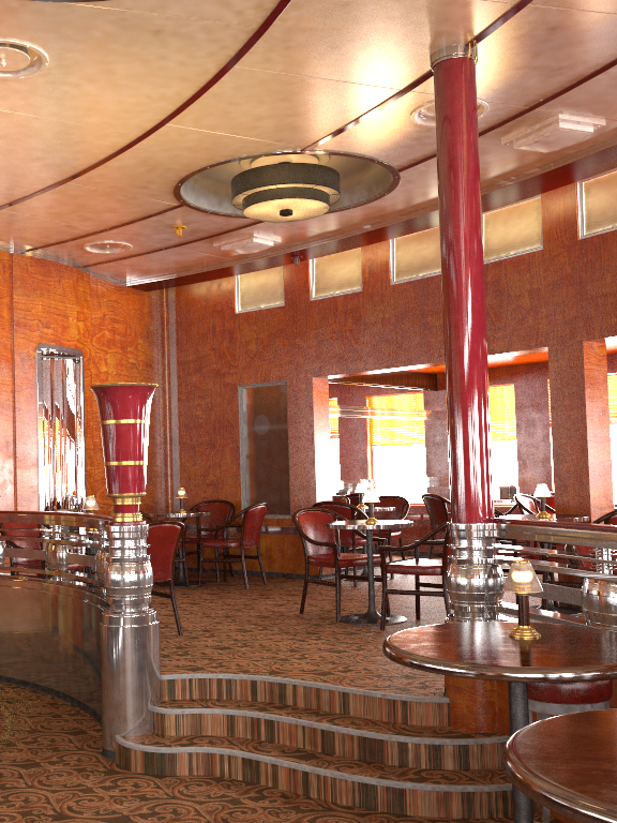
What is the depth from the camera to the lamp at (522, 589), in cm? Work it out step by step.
Opposite edges: (523, 558), (523, 640)
Physical size across the view ≈ 27.4 cm
Apparent size = 640 - 558 = 82 px
Focal length ≈ 950 px
Depth = focal length × physical size / apparent size = 950 × 27.4 / 82 = 317.4 cm
